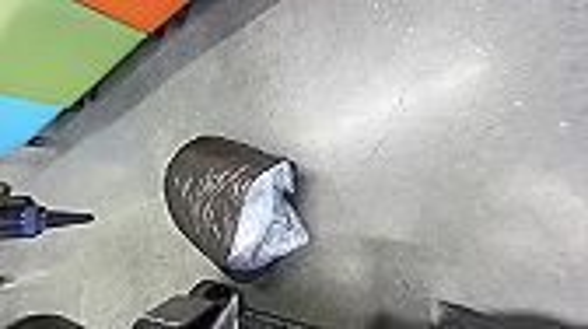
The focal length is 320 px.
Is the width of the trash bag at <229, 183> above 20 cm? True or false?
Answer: true
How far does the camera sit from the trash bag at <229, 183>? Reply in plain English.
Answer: The estimated depth of the trash bag at <229, 183> from the camera is 68 cm.
